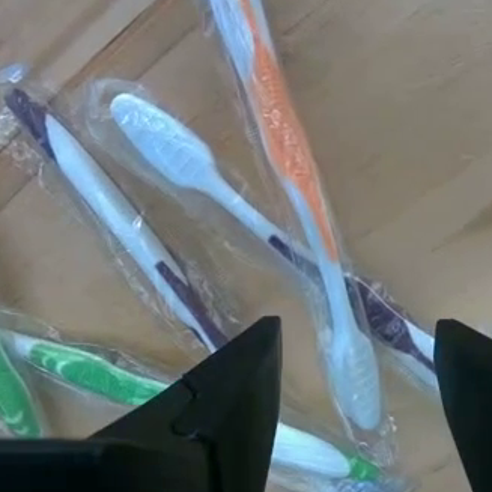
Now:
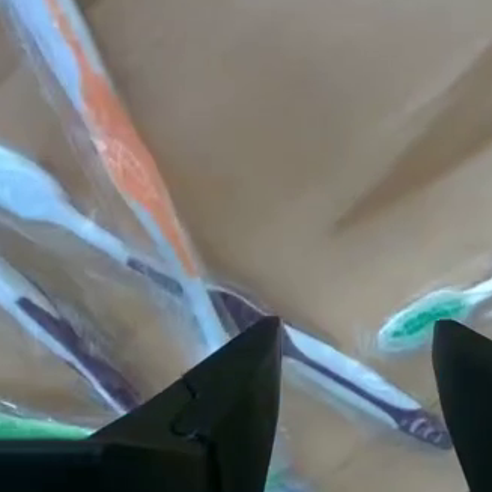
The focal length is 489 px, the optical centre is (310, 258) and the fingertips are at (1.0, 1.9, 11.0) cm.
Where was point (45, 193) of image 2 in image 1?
[202, 163]
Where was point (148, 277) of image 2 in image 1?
[286, 257]
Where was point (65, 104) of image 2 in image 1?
[232, 74]
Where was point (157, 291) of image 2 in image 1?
[293, 271]
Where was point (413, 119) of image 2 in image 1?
out of view
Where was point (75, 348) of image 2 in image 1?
[201, 317]
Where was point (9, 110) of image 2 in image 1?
[179, 77]
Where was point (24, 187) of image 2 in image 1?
[183, 155]
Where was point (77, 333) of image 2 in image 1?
[204, 303]
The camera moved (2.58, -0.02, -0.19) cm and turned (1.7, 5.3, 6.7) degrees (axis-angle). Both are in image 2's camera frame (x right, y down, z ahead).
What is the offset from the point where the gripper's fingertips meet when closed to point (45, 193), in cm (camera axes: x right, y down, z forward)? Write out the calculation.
In image 1: (202, 163)
Lens distortion: small
Corrected for the turn = (202, 163) rotated by (-1.7, -5.3, -6.7) degrees = (144, 192)
Disparity in x = 144 - 45 = 99 px
Pixels from centre = 144 - 310 = -166 px
Depth = (focal length * move right - pixels from centre * move ahead) / disparity = (489 * 2.58 - (-166) * (-0.19)) / 99 = (1261.62 - 31.54) / 99 = 1230.08 / 99 = 12.4 cm
Right of the camera = (x - centre x) * depth / focal length = (45 - 310) * 12.4 / 489 = -6.7 cm
Down from the camera = (y - centre y) * depth / focal length = (193 - 258) * 12.4 / 489 = -1.6 cm
From the fingertips = (right, down, depth) - fingertips = (-6.7, -1.6, 12.4) - (1.0, 1.9, 11.0) = (-7.7, -3.5, 1.4) cm
Would the fingertips close on that exact spot? no
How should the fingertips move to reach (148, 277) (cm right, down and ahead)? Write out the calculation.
In image 1: (286, 257)
Lens distortion: small
Corrected for the turn = (286, 257) rotated by (-1.7, -5.3, -6.7) degrees = (241, 277)
Disparity in x = 241 - 148 = 93 px
Pixels from centre = 241 - 310 = -69 px
Depth = (focal length * move right - pixels from centre * move ahead) / disparity = (489 * 2.58 - (-69) * (-0.19)) / 93 = (1261.62 - 13.11) / 93 = 1248.51 / 93 = 13.4 cm
Right of the camera = (x - centre x) * depth / focal length = (148 - 310) * 13.4 / 489 = -4.4 cm
Down from the camera = (y - centre y) * depth / focal length = (277 - 258) * 13.4 / 489 = 0.5 cm
From the fingertips = (right, down, depth) - fingertips = (-4.4, 0.5, 13.4) - (1.0, 1.9, 11.0) = (-5.4, -1.4, 2.4) cm
Would the fingertips close on that exact spot? no
